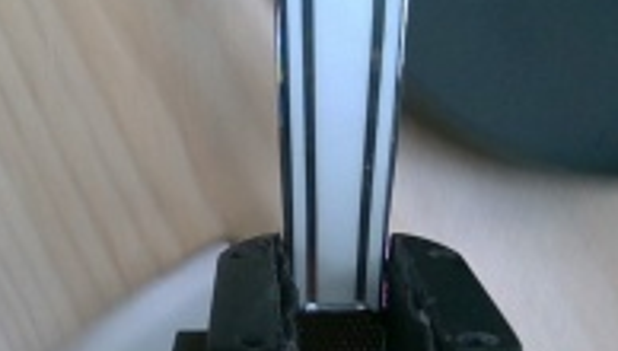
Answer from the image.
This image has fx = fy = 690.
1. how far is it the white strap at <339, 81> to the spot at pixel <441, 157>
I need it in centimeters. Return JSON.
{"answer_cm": 9.1}
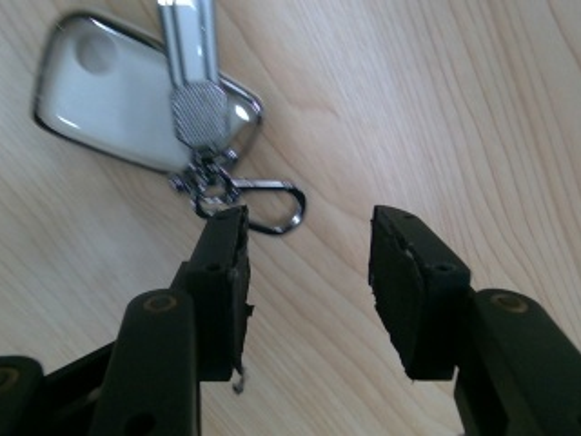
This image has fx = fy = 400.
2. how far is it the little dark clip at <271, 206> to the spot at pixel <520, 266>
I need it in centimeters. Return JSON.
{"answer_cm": 11.8}
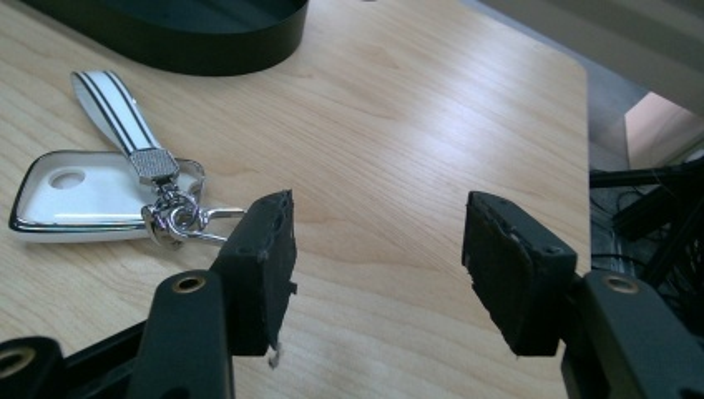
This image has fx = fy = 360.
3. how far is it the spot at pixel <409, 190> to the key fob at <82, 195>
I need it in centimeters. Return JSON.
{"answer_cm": 15.8}
